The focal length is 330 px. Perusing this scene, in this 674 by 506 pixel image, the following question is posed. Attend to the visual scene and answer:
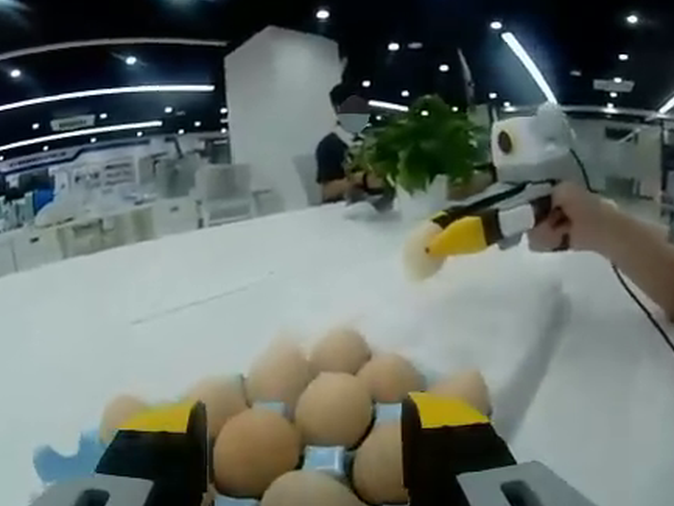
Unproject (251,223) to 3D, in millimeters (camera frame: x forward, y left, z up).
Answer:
(1037, 275, 96)

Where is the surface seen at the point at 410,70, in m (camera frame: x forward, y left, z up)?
(4.382, -1.181, 2.727)

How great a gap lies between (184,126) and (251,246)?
16.130 feet

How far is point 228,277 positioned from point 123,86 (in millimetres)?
4780

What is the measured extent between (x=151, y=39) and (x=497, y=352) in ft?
14.12

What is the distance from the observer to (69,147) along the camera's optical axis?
3772 millimetres

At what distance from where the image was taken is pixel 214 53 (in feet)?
12.03

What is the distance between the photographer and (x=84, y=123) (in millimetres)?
3813

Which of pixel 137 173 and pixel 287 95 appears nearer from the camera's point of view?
pixel 287 95

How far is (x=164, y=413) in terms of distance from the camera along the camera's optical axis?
0.283 ft

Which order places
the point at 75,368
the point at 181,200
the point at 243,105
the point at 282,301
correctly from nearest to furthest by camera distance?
the point at 75,368
the point at 282,301
the point at 181,200
the point at 243,105

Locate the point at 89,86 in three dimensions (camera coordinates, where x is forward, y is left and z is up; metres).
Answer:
(3.164, 3.339, 2.332)

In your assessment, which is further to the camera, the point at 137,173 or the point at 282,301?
the point at 137,173

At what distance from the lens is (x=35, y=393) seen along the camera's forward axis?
7.44 inches

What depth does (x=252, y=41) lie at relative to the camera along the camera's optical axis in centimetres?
313.6

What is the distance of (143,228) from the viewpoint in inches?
96.27

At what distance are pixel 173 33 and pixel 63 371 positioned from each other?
4145 millimetres

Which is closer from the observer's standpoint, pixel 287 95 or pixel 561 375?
pixel 561 375

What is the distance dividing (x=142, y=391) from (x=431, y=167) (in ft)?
2.48

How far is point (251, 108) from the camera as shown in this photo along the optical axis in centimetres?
343.4

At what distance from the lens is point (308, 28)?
333.8cm

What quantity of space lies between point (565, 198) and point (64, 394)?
0.50 metres

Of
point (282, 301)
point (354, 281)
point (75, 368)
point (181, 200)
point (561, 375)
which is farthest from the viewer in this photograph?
point (181, 200)
